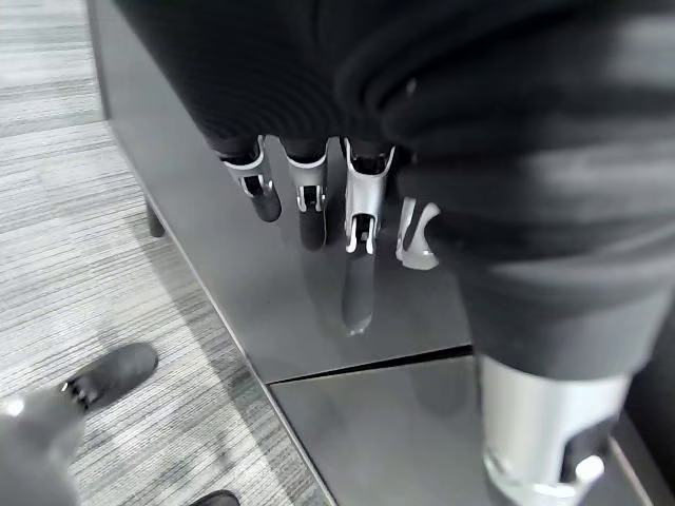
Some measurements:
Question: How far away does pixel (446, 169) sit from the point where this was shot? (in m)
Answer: 0.066 m.

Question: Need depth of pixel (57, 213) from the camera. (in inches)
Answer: 21.5 in.

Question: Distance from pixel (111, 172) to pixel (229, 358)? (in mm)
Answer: 406 mm.

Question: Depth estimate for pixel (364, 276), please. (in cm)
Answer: 19.4 cm.

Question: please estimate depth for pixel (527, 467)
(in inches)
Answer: 3.5 in.

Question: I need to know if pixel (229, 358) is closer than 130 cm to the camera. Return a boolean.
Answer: True

